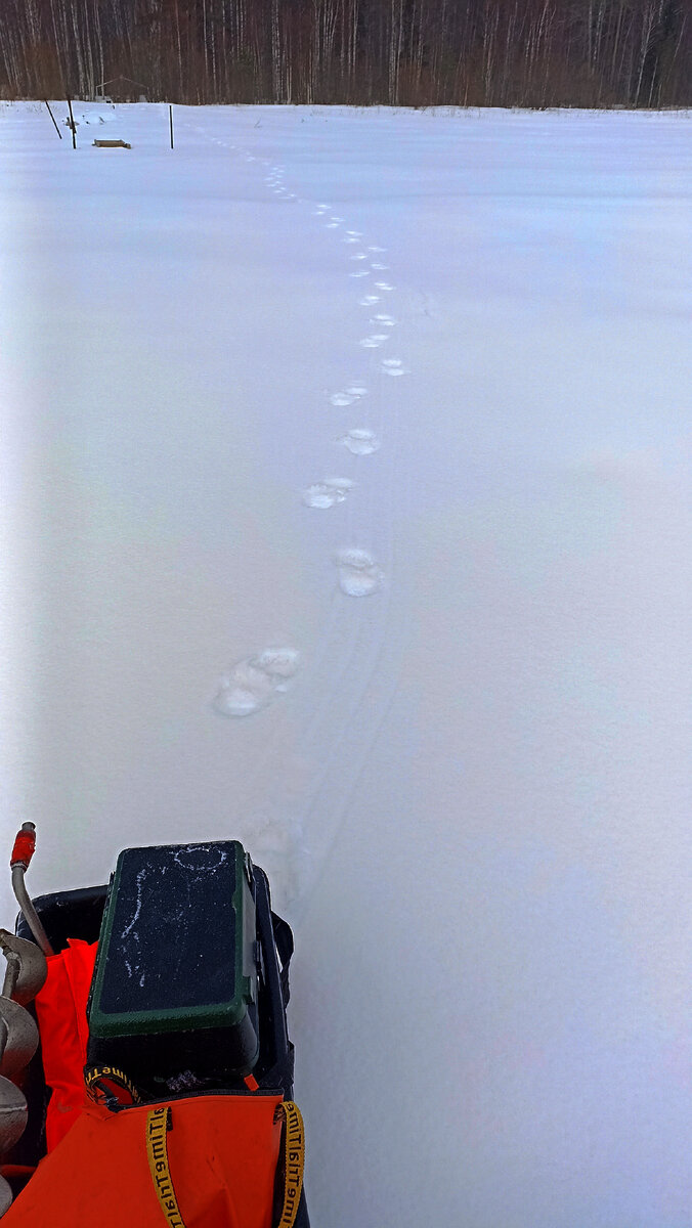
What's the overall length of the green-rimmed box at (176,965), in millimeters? Best guess, 334 mm.
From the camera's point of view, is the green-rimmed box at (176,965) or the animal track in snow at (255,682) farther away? The animal track in snow.
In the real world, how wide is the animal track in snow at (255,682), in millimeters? Roughly 131 mm.
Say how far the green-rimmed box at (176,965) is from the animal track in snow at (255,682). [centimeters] ~114.2 cm
